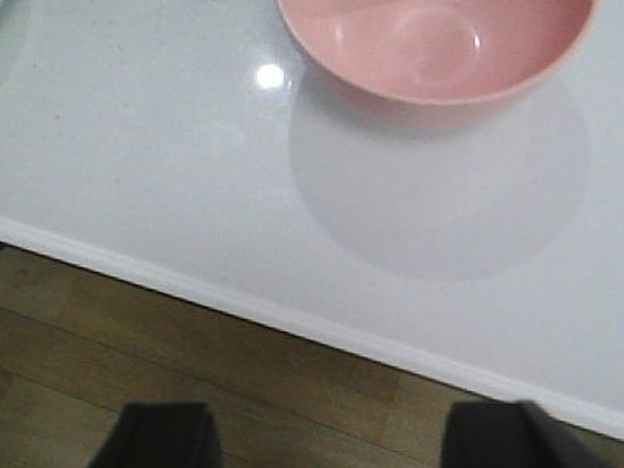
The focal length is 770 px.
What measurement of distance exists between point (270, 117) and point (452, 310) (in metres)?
0.123

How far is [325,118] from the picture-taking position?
0.363 meters

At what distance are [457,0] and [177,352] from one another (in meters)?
0.825

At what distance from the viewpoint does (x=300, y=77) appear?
373 mm

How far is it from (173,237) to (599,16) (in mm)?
233

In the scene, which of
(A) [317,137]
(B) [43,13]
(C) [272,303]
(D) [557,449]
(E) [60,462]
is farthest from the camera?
(E) [60,462]

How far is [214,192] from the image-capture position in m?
0.347

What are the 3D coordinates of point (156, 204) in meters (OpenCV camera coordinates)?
(-0.070, -0.013, 0.345)

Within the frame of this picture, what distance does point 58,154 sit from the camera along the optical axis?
35.4 cm

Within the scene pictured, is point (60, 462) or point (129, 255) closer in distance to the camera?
point (129, 255)

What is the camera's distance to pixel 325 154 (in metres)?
0.355

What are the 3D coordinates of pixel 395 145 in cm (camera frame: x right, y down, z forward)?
(3.9, -4.1, 35.7)

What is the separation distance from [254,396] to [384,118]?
810 mm

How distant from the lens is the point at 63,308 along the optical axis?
1.131 metres

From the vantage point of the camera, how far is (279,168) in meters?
0.352

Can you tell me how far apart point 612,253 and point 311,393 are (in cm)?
78.6

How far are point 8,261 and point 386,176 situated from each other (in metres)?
0.950

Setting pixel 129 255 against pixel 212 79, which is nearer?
pixel 129 255

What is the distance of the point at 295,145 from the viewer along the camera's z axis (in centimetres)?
35.7

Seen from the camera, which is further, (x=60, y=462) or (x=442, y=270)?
(x=60, y=462)

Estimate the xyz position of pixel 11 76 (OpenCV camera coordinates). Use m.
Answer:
(-0.142, -0.075, 0.371)

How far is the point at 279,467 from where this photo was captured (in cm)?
104.1

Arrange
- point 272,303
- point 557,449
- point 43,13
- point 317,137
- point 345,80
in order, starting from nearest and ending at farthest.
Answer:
point 557,449 < point 345,80 < point 272,303 < point 317,137 < point 43,13
